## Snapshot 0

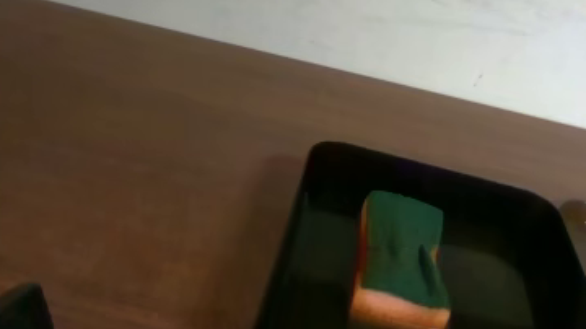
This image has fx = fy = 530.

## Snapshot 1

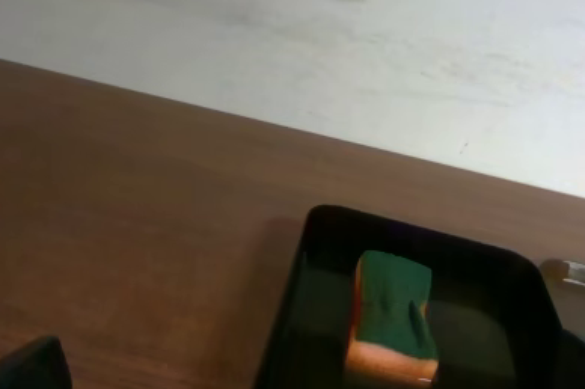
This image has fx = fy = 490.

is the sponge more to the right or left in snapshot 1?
Right
